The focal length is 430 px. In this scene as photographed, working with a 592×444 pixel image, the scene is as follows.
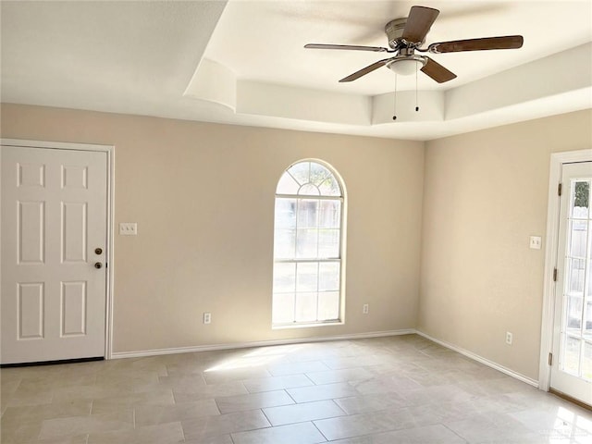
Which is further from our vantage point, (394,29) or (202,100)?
(202,100)

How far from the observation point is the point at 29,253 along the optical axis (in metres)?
3.90

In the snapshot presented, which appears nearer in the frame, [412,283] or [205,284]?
[205,284]

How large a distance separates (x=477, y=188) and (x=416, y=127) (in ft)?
2.95

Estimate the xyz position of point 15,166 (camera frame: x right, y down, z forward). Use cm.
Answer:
(-248, -49, 381)

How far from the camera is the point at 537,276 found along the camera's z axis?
382cm

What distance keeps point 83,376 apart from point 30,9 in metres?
2.95

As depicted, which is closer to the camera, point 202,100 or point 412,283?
point 202,100

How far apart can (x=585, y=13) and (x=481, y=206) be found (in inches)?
87.3

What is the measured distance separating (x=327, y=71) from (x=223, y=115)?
3.47 feet

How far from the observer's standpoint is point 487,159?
14.3ft

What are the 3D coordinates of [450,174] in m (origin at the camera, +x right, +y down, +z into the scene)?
(1.75, -0.54, 4.87)

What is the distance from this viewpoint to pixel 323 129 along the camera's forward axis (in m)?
4.62

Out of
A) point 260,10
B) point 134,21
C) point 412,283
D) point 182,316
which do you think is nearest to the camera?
point 134,21

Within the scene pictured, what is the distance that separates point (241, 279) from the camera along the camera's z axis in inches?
180

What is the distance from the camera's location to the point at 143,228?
4.23 metres

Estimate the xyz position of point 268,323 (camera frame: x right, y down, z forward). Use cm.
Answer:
(-30, 110, 469)

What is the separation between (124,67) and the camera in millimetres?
2789

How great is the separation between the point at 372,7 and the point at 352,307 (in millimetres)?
3406

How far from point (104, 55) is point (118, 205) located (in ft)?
6.07

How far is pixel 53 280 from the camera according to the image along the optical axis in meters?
3.96

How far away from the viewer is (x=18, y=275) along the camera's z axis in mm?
3869

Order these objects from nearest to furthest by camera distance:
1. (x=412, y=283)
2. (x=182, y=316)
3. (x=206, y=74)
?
(x=206, y=74), (x=182, y=316), (x=412, y=283)
